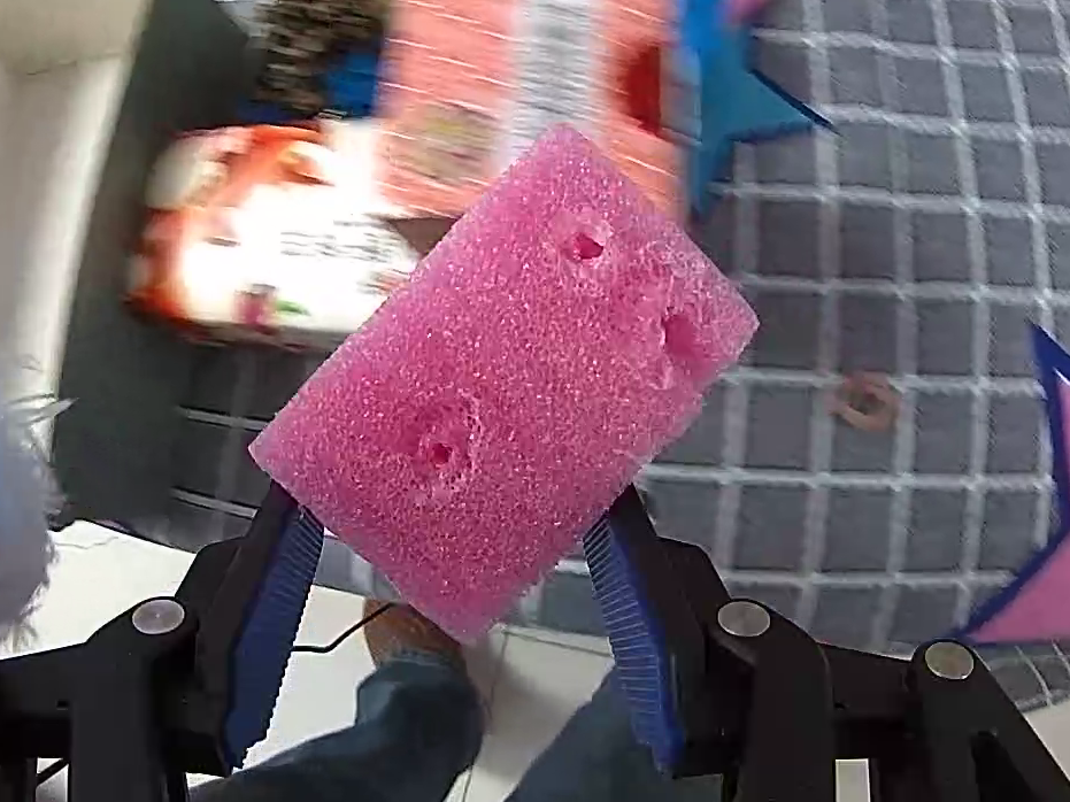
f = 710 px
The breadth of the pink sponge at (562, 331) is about 4.4 centimeters.
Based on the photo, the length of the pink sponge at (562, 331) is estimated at 6.8 centimeters.
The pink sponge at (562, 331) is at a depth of 10.1 centimeters.
